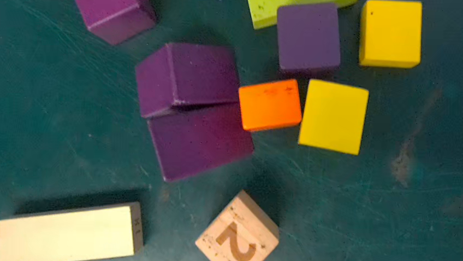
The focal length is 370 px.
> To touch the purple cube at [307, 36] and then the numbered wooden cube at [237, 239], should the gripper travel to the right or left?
left
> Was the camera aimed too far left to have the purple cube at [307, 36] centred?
yes
